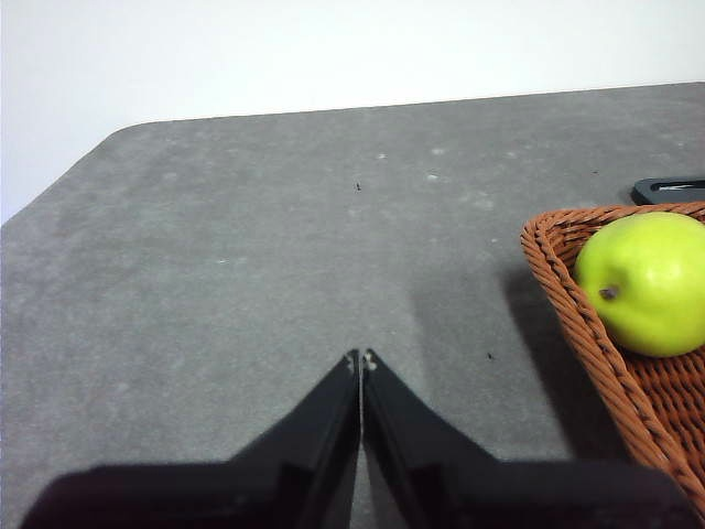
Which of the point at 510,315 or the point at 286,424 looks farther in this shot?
the point at 510,315

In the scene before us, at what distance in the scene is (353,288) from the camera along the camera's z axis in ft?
1.190

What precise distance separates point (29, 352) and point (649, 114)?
704 mm

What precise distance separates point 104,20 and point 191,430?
626 millimetres

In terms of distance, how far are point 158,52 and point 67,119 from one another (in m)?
0.173

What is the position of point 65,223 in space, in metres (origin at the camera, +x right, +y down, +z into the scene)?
(-0.282, -0.040, 0.481)

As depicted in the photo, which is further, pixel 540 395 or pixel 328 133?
pixel 328 133

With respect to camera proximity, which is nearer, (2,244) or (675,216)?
(675,216)

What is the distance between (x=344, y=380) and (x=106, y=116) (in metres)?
0.761

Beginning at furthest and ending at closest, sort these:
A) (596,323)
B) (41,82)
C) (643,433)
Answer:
(41,82) > (596,323) > (643,433)

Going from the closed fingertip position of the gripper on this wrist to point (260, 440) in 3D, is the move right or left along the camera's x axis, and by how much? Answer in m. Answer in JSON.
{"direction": "left", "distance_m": 0.017}

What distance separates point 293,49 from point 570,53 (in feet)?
1.280

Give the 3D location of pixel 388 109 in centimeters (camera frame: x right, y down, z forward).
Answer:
(4.0, -22.5, 72.5)

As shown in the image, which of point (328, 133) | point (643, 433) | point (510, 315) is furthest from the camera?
point (328, 133)

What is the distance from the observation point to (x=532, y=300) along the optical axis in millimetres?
338

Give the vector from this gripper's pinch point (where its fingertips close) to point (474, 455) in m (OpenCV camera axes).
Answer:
(0.018, 0.003, -0.053)

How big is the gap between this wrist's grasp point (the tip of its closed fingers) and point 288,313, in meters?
0.215

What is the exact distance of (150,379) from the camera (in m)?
0.298

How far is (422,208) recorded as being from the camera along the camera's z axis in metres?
0.461

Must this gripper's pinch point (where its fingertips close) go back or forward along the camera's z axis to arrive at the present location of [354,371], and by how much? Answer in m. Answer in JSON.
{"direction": "back", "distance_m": 0.018}

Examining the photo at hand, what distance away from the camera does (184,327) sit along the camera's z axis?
1.104 feet

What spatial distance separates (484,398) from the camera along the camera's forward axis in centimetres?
27.0

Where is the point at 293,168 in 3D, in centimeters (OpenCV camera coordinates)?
(-7.5, -10.9, 56.1)

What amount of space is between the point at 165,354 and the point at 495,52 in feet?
2.017

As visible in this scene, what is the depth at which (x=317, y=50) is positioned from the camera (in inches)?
27.39

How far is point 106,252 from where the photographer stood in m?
0.428

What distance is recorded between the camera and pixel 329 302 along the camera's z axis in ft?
1.145
